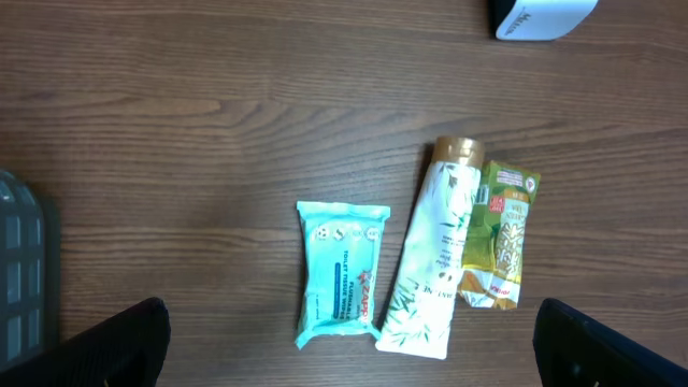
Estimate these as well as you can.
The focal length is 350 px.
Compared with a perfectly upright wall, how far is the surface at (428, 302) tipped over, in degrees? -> approx. 75°
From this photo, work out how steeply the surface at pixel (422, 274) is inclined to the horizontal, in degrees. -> approx. 39°
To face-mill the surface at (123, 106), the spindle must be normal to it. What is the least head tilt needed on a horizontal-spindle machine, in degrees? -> approx. 90°
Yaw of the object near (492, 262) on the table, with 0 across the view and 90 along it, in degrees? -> approx. 78°
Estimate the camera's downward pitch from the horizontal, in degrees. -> approx. 80°
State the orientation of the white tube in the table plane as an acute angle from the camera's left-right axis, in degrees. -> approx. 82°
